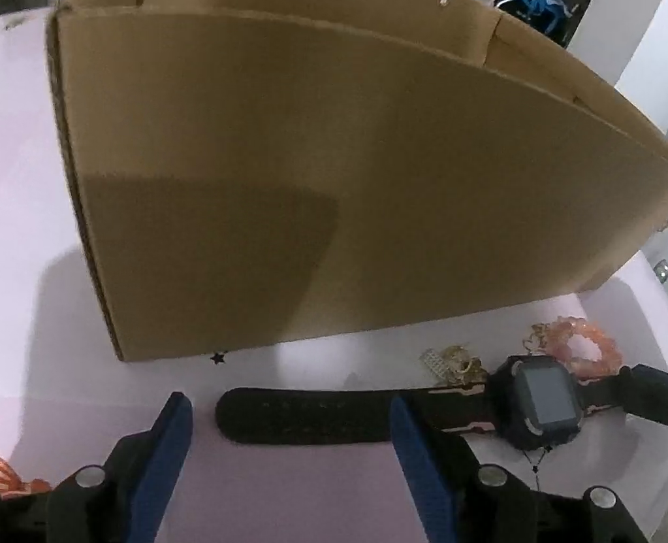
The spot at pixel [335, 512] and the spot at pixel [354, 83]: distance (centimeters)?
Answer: Approximately 12.0cm.
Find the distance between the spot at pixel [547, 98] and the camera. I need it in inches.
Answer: About 3.2in.
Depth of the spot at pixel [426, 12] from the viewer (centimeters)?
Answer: Around 26.7cm.
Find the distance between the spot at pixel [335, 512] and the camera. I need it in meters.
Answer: Maybe 0.113m.
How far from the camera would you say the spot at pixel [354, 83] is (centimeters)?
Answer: The depth is 6.8cm.
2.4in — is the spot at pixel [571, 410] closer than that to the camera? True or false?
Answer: False.
